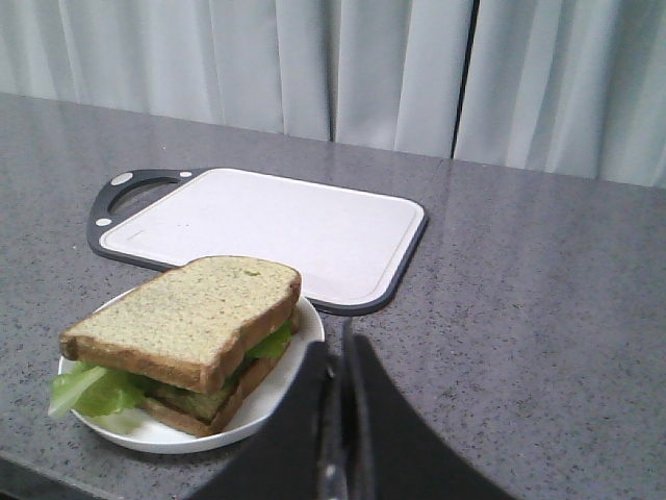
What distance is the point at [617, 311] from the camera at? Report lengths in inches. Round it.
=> It's about 18 inches away.
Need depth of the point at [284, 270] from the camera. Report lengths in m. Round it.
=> The point at [284, 270] sits about 0.39 metres away.
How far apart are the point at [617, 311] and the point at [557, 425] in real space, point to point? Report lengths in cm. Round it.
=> Roughly 16 centimetres in a straight line.
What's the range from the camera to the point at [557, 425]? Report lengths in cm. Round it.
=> Approximately 34 centimetres.
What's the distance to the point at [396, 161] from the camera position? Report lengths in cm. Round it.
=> Maybe 77 centimetres.
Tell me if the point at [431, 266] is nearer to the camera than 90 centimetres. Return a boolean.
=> true
